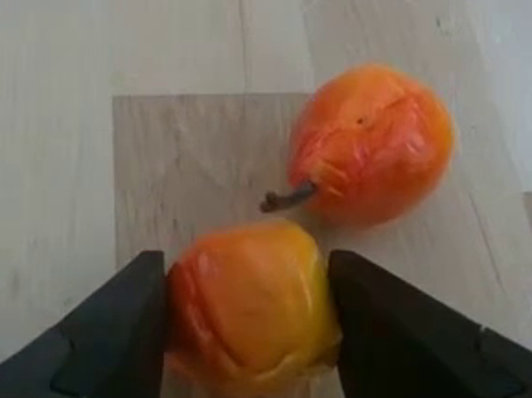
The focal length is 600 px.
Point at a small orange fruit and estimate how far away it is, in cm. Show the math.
Pixel: (256, 330)
Edge pixels: (227, 231), (265, 395)
Span in pixels = √((265 − 227)² + (395 − 231)²) = 168 px
Physical span ≈ 2.5 cm
Depth = focal length × physical span / span in pixels = 600 × 2.5 / 168 = 8.9 cm
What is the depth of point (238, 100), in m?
0.134
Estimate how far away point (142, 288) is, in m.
0.087
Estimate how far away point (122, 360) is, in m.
0.066
